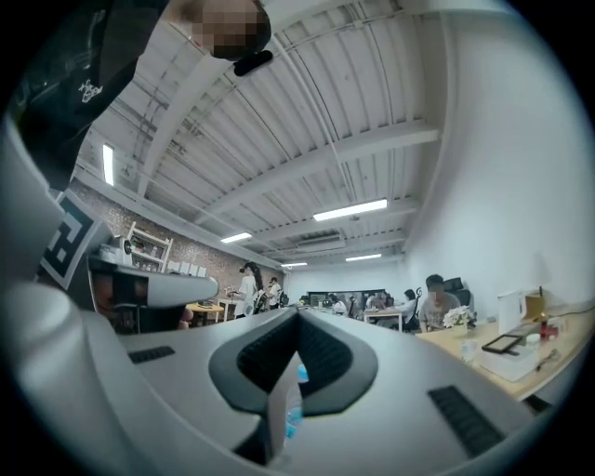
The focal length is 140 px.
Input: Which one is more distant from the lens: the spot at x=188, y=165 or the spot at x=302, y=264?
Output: the spot at x=302, y=264
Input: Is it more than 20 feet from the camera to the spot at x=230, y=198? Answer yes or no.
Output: no
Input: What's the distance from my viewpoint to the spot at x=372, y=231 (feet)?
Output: 14.2 feet
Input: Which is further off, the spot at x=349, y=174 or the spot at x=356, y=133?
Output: the spot at x=349, y=174
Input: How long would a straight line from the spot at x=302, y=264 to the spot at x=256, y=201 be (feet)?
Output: 10.8 feet
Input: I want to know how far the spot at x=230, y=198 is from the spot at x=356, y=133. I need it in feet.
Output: 8.3 feet
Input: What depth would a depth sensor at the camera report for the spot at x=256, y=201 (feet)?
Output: 10.3 feet
